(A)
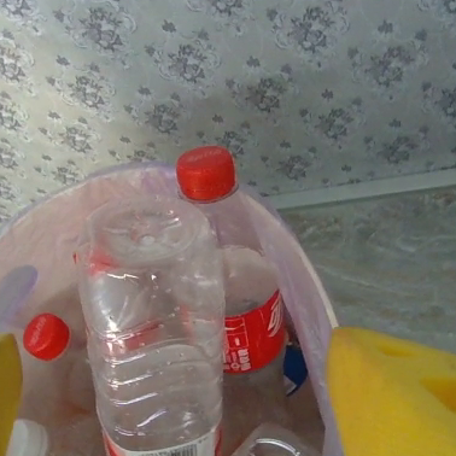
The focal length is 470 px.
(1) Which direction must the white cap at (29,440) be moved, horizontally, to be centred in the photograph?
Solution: right
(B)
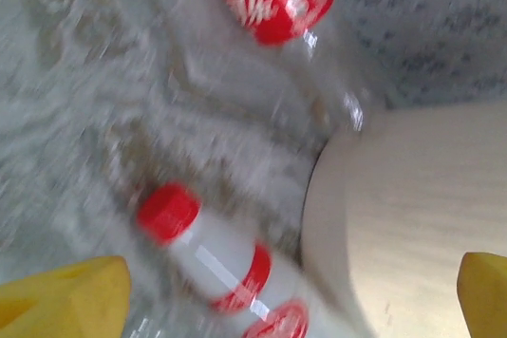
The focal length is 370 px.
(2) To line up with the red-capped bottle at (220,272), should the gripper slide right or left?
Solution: left
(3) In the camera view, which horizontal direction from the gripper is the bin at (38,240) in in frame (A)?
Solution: left
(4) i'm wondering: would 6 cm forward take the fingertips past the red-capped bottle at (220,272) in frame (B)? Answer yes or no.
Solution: no
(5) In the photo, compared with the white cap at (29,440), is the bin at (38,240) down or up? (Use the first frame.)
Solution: up
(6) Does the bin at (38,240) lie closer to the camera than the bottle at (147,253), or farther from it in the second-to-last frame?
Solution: farther
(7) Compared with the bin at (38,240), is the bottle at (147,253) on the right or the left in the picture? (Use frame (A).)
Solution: right
